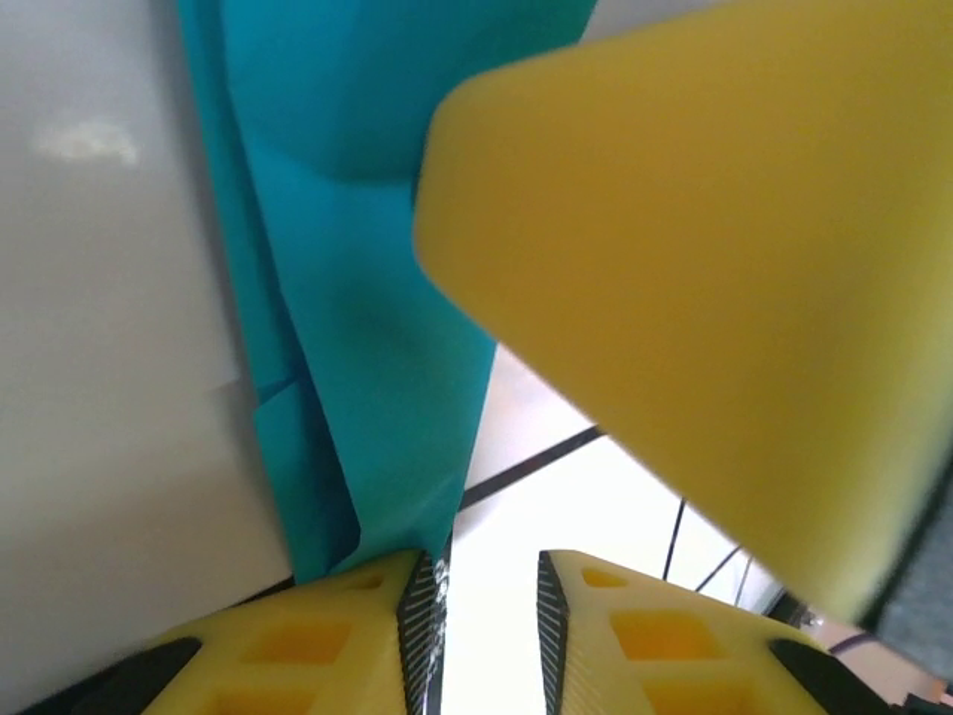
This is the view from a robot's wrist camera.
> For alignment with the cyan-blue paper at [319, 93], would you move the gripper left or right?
left
